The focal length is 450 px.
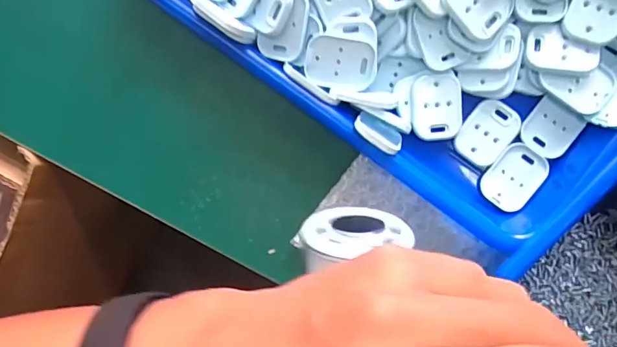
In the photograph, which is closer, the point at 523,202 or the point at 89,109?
the point at 523,202

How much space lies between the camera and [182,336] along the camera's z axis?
18.7 centimetres

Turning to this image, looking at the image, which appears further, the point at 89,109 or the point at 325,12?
the point at 89,109

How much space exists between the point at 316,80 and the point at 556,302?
0.199 meters

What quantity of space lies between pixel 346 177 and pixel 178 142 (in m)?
0.122

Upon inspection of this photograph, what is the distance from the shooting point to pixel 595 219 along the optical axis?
0.274 meters

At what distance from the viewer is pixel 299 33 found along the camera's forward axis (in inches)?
10.25

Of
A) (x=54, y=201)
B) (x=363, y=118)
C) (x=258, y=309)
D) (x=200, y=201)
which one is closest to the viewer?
(x=258, y=309)

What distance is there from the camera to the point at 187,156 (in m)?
0.315

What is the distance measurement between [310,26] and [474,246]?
0.551ft

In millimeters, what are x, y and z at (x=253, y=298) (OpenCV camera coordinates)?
(-24, 54, 195)

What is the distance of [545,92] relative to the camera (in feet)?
0.889

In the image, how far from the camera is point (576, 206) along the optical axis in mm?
255

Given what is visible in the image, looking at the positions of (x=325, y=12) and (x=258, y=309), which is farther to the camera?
(x=325, y=12)

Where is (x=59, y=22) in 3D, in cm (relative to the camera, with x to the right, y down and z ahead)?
(-18.1, -10.9, 32.8)

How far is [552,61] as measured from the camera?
0.852ft

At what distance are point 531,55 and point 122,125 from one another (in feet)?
0.905

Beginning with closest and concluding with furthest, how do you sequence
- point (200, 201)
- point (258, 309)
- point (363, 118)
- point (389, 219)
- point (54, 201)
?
point (258, 309)
point (389, 219)
point (363, 118)
point (200, 201)
point (54, 201)

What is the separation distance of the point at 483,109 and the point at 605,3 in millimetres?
84

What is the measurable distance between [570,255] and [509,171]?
0.062 m

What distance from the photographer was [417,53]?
265mm

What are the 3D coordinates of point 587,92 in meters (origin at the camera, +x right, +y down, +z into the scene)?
(0.161, -0.047, 0.261)

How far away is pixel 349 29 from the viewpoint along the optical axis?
257mm
